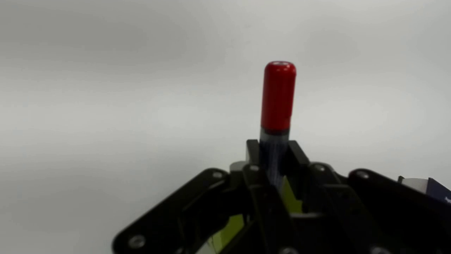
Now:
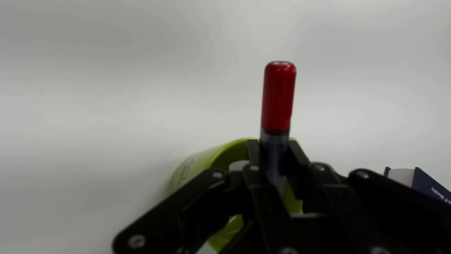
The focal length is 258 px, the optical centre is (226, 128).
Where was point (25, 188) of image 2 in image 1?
[64, 219]
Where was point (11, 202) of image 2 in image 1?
[53, 232]
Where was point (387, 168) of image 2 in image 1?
[400, 177]
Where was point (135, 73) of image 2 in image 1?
[156, 103]
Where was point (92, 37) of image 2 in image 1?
[115, 72]
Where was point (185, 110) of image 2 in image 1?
[204, 134]
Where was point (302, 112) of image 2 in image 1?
[315, 127]
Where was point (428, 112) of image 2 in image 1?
[440, 118]
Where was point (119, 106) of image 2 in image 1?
[143, 136]
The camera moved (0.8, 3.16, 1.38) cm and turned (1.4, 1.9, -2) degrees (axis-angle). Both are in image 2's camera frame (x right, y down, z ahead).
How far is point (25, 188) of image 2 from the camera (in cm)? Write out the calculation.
In image 1: (64, 219)
Lens distortion: small
Without the rotation = (64, 219) rotated by (-1.4, -1.9, 2) degrees = (47, 222)
Disparity in y = 222 - 188 = 34 px
Pixels from centre = 222 - 128 = 94 px
Depth = (focal length × move down - pixels from centre × move ahead) / disparity = (258 × 3.16 - 94 × 1.38) / 34 = (815.28 - 129.72) / 34 = 685.56 / 34 = 20.2 cm
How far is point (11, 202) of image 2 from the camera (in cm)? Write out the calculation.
In image 1: (53, 232)
Lens distortion: small
Without the rotation = (53, 232) rotated by (-1.4, -1.9, 2) degrees = (35, 235)
Disparity in y = 235 - 202 = 33 px
Pixels from centre = 235 - 128 = 107 px
Depth = (focal length × move down - pixels from centre × move ahead) / disparity = (258 × 3.16 - 107 × 1.38) / 33 = (815.28 - 147.66) / 33 = 667.62 / 33 = 20.2 cm
